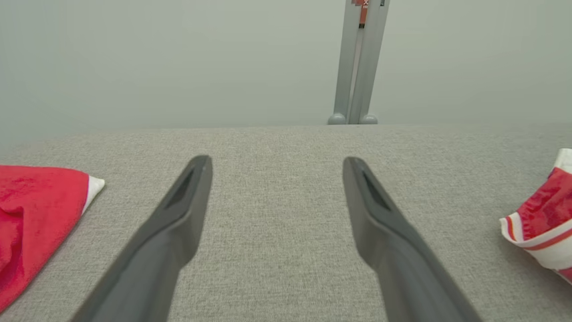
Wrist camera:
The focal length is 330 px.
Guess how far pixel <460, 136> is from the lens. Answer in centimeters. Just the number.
39.3
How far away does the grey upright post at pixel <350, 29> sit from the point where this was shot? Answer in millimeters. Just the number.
625
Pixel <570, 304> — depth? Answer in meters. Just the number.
0.207
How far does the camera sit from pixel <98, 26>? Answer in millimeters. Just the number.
581
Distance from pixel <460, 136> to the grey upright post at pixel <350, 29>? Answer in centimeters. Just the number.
33.4
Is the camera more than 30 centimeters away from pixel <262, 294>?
Nope
